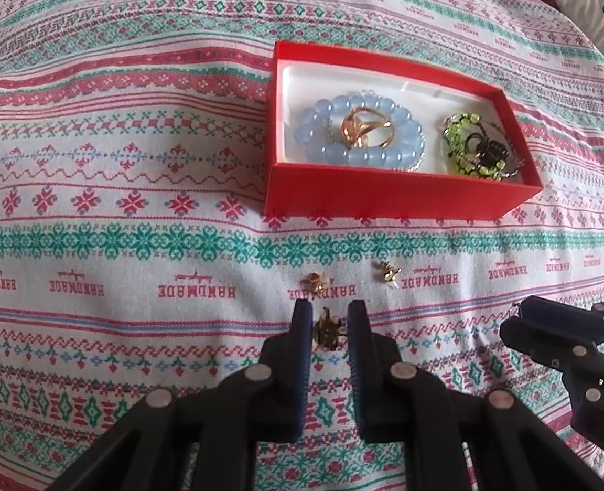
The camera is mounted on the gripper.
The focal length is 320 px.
Query: Can you see the patterned cloth? (Y/N)
Result: Y
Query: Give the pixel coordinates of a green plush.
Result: not in view
